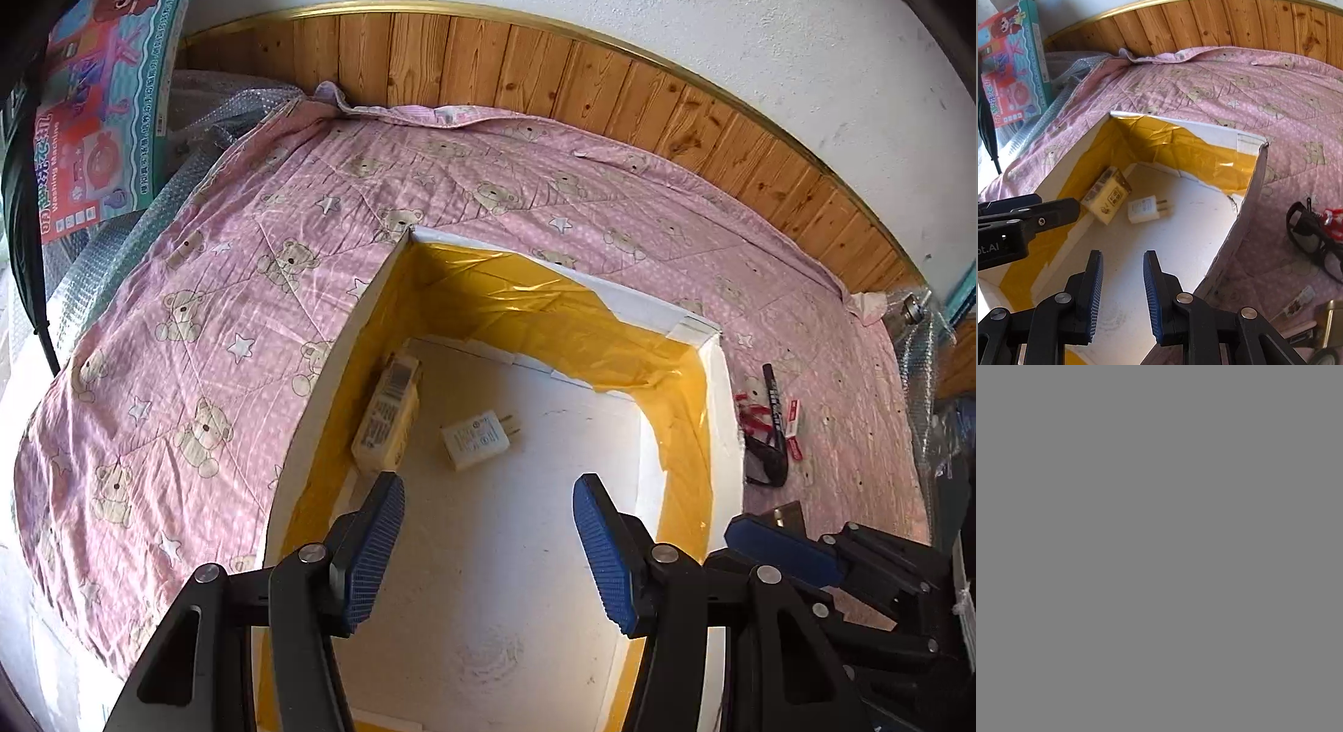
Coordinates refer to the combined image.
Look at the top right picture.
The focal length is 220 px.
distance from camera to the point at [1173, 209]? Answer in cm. It's roughly 31 cm from the lens.
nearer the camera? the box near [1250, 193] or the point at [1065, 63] That would be the box near [1250, 193].
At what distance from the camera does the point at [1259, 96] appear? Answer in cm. I'd estimate 42 cm.
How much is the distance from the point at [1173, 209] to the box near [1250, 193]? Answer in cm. Straight line: 16 cm.
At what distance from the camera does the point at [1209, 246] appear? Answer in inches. Depth: 10 in.
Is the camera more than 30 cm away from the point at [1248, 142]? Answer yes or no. no
